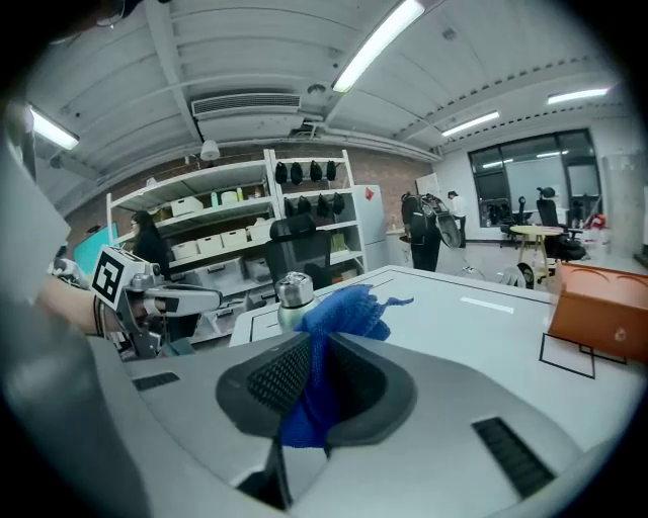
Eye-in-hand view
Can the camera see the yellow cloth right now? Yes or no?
No.
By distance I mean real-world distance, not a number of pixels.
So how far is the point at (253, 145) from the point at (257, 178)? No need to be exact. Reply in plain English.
Just about 0.7 metres.
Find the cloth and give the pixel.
(344, 309)
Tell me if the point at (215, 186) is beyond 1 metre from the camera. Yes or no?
Yes.
